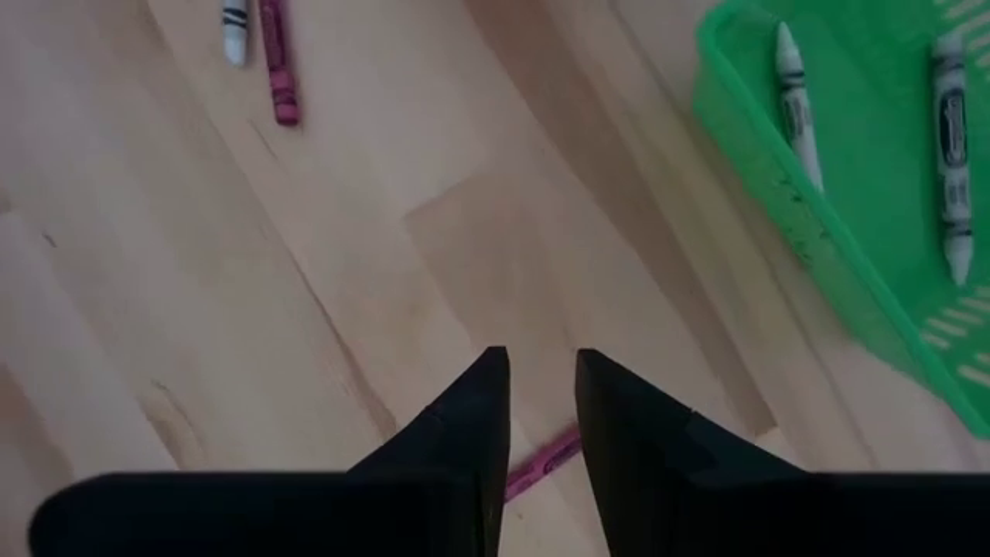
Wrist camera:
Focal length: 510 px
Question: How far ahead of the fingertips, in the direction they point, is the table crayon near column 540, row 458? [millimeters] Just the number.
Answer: 74

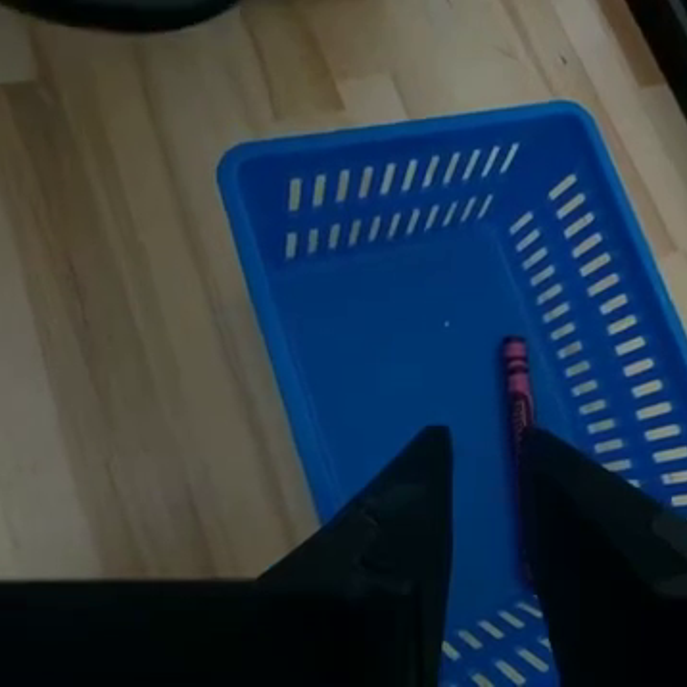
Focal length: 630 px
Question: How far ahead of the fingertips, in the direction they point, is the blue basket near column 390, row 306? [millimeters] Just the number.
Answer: 111

